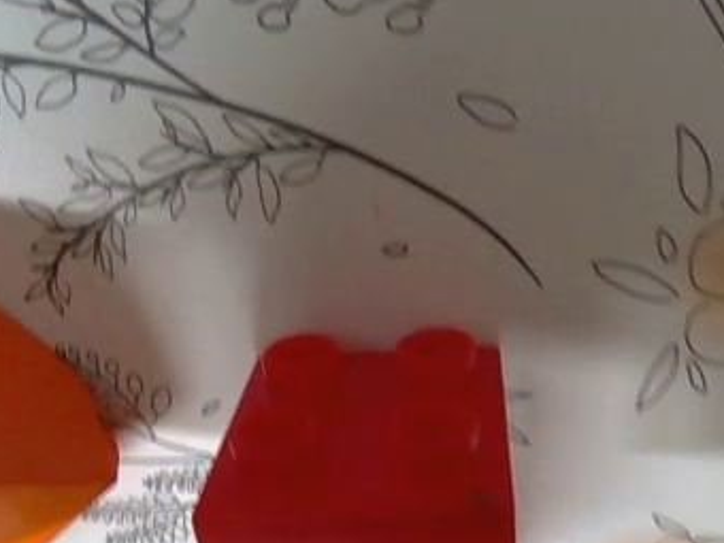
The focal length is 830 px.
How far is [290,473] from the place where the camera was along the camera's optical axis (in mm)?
81

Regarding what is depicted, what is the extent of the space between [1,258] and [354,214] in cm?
4.5

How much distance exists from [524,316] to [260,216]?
0.113 feet

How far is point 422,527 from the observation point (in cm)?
7.6

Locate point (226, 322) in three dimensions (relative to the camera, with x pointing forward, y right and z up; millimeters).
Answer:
(107, -17, -7)

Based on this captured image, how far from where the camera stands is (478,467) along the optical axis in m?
0.080

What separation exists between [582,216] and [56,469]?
6.9 cm

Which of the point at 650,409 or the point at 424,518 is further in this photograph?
the point at 650,409

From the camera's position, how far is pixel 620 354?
0.338 feet

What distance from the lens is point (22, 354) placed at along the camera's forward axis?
0.348ft

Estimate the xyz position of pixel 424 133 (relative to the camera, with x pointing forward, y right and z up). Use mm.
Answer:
(94, 7, 15)

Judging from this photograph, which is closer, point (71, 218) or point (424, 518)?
point (424, 518)

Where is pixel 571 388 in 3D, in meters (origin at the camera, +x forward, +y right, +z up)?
(0.106, 0.027, -0.015)

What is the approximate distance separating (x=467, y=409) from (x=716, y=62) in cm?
4.6

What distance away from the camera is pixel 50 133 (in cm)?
9.9

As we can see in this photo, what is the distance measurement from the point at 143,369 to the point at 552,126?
0.061 m

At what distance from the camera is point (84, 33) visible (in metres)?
0.094

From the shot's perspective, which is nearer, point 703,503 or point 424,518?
point 424,518

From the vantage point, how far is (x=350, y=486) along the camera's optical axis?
7.9cm

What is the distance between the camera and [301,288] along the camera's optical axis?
0.104 meters

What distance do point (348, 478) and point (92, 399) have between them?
0.153ft
